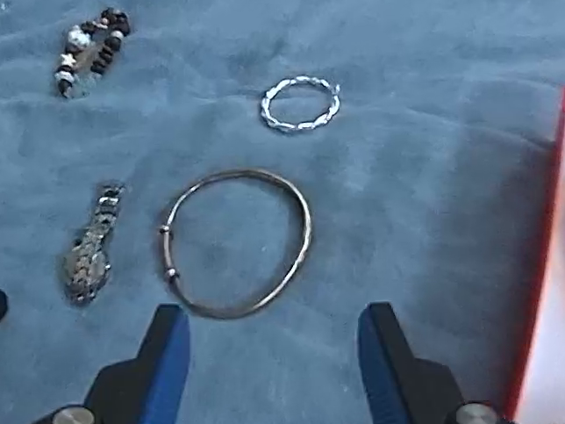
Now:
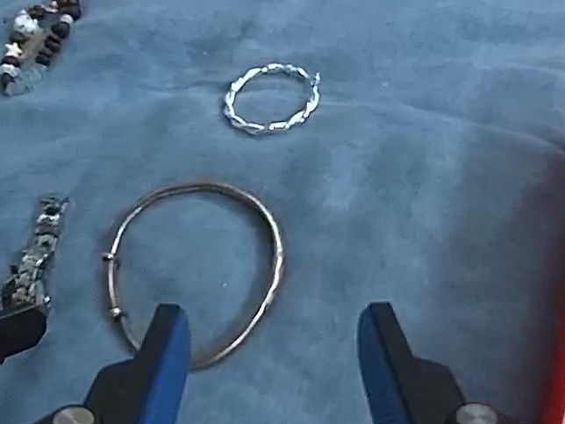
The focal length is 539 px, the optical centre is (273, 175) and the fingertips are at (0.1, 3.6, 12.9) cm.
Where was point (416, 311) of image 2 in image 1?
[416, 266]
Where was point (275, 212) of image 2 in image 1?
[305, 192]
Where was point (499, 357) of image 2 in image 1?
[483, 302]
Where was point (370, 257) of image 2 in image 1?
[381, 226]
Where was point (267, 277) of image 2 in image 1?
[298, 242]
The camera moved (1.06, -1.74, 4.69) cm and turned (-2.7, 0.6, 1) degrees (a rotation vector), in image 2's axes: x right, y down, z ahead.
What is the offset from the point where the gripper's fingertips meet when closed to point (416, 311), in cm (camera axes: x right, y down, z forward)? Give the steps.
Match in image 1: (416, 266)
Lens distortion: small
Without the rotation = (416, 266) rotated by (2.7, -0.6, -1) degrees = (410, 237)
Disparity in y = 237 − 311 = -74 px
Pixels from centre = 237 − 175 = 62 px
Depth = (focal length × move down − pixels from centre × move ahead) ÷ disparity = (539 × (-1.74) − 62 × 4.69) ÷ (-74) = (-937.86 − 290.78) ÷ (-74) = -1228.64 ÷ (-74) = 16.6 cm
Right of the camera ≈ 4.6 cm
Down from the camera ≈ 4.4 cm
Offset = (right, down, depth) − fingertips = (4.6, 4.4, 16.6) − (0.1, 3.6, 12.9) = (4.5, 0.8, 3.7) cm
Between the fingers? no
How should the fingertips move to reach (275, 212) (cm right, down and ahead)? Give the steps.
Match in image 1: (305, 192)
Lens distortion: small
Without the rotation = (305, 192) rotated by (2.7, -0.6, -1) degrees = (299, 166)
Disparity in y = 166 − 212 = -46 px
Pixels from centre = 166 − 175 = -9 px
Depth = (focal length × move down − pixels from centre × move ahead) ÷ disparity = (539 × (-1.74) − (-9) × 4.69) ÷ (-46) = (-937.86 − (-42.21)) ÷ (-46) = -895.65 ÷ (-46) = 19.5 cm
Right of the camera = (x − centre x) × depth ÷ focal length = (275 − 273) × 19.5 ÷ 539 = 0.1 cm
Down from the camera = (y − centre y) × depth ÷ focal length = (212 − 175) × 19.5 ÷ 539 = 1.3 cm
Offset = (right, down, depth) − fingertips = (0.1, 1.3, 19.5) − (0.1, 3.6, 12.9) = (0.0, -2.3, 6.6) cm
Between the fingers? no
